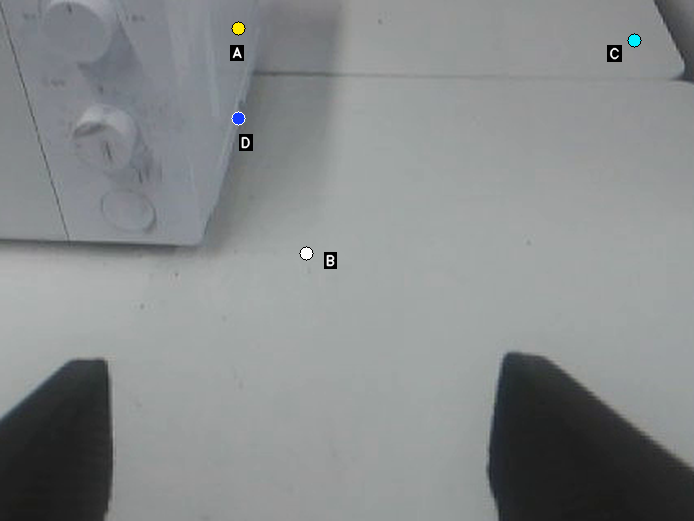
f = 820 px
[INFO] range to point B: 56.0 centimetres
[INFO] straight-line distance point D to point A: 7.1 centimetres
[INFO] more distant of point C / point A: point C
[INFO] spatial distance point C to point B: 40.6 centimetres
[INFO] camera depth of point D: 64.5 centimetres
